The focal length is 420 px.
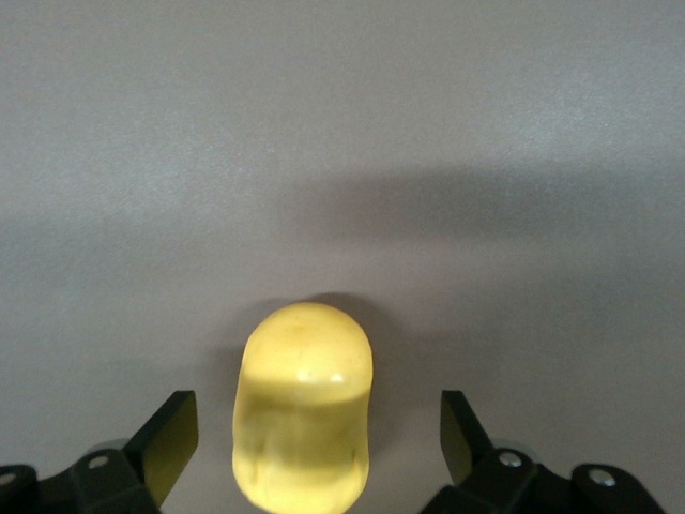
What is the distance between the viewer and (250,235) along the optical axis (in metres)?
0.180

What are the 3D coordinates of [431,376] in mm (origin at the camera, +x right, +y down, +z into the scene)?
(39, 53, 190)

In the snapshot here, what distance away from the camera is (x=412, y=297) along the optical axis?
7.25 inches

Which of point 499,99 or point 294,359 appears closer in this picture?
point 294,359

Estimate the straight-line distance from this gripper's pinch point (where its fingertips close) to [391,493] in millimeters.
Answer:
69

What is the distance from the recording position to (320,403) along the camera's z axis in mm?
148

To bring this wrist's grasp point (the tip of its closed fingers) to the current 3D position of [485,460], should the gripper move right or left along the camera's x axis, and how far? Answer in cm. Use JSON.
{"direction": "right", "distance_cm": 4.6}

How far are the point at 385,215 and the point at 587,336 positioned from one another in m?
0.107

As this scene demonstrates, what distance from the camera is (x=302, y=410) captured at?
14.8cm

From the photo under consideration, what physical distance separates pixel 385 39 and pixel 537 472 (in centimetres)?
16.0

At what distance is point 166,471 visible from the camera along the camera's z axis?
12.5 cm

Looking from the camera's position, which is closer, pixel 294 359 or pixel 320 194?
pixel 294 359

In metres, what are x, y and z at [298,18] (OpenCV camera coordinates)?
(-0.019, -0.098, 0.166)

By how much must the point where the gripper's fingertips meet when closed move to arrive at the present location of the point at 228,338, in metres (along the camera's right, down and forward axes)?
(-0.043, -0.027, 0.024)

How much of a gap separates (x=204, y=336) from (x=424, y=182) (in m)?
0.119

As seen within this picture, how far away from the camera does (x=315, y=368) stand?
0.482ft

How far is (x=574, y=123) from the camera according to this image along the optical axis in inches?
6.76

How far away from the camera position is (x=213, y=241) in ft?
0.593

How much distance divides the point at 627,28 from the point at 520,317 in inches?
4.94

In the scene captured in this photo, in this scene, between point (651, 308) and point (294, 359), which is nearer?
point (294, 359)

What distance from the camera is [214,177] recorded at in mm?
176

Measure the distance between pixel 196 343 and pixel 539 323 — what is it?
0.156 metres

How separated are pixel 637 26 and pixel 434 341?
6.02 inches

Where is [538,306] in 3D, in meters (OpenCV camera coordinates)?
(0.086, 0.020, 0.184)

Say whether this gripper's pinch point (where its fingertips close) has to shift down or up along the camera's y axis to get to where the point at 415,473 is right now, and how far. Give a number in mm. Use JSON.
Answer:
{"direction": "down", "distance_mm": 40}
